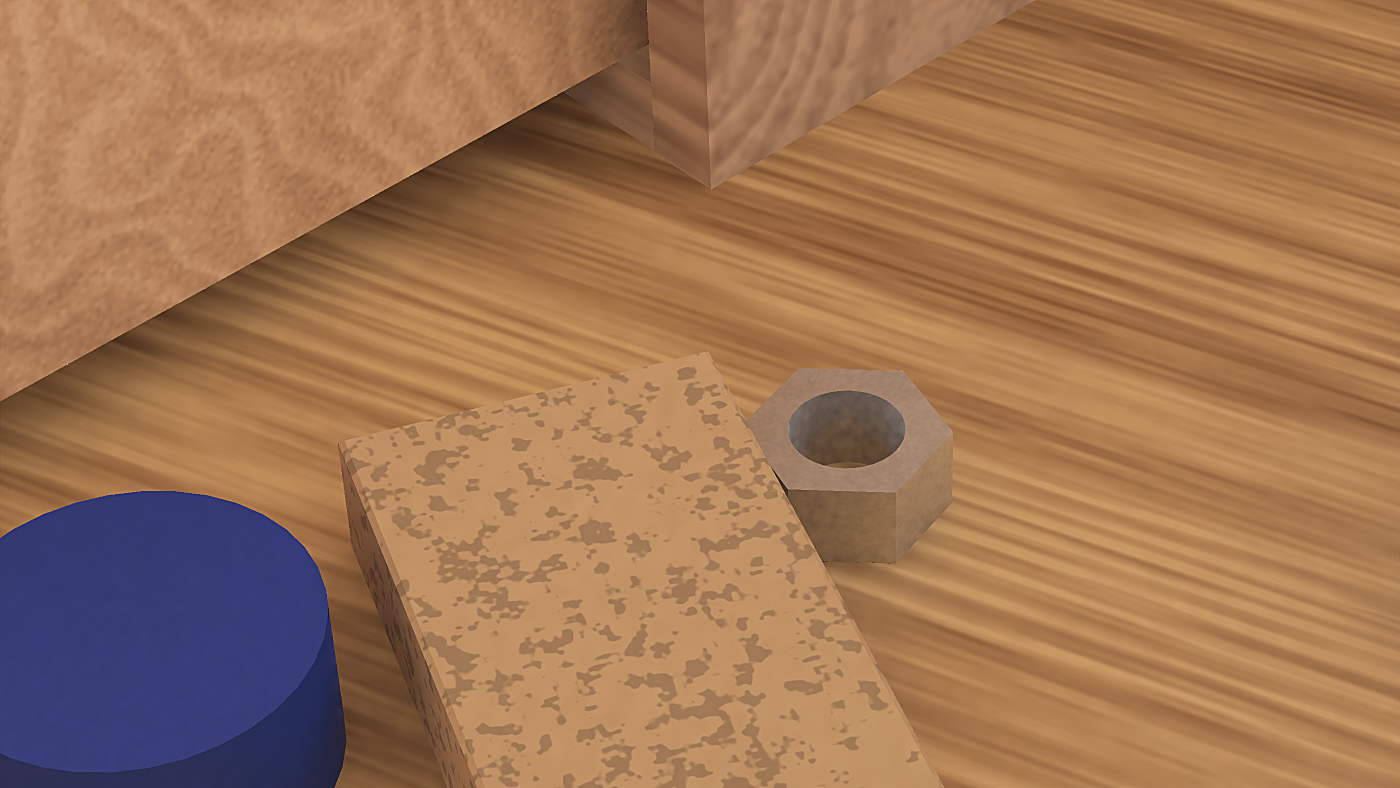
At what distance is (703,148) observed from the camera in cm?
55.6

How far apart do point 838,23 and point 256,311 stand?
0.337ft

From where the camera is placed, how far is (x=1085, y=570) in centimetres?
49.2

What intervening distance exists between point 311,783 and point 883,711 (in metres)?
0.075

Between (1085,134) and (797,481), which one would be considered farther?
(1085,134)

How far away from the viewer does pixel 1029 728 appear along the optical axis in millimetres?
469

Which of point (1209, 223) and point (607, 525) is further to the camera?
point (1209, 223)

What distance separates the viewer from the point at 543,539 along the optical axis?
47.0 cm

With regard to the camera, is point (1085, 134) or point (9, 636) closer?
point (9, 636)

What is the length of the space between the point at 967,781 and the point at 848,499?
0.046 metres

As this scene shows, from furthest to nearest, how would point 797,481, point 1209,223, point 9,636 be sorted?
1. point 1209,223
2. point 797,481
3. point 9,636

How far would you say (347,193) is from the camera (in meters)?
0.536

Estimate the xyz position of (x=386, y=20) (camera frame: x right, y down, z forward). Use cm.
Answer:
(-4.6, -5.5, 52.4)

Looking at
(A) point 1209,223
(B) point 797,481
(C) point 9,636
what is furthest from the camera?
(A) point 1209,223

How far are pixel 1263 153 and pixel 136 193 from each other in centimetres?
17.9

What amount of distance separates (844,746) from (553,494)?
0.199ft

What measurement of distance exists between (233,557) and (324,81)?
8.8 cm

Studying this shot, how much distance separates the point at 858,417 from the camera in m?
0.504

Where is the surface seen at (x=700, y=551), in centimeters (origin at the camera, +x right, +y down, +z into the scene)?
(0.0, 2.1, 46.7)

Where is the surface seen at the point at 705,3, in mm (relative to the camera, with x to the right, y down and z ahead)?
(1, -59, 537)

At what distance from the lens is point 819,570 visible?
463 mm

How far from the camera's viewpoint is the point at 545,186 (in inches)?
22.13

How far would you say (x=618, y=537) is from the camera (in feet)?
1.540
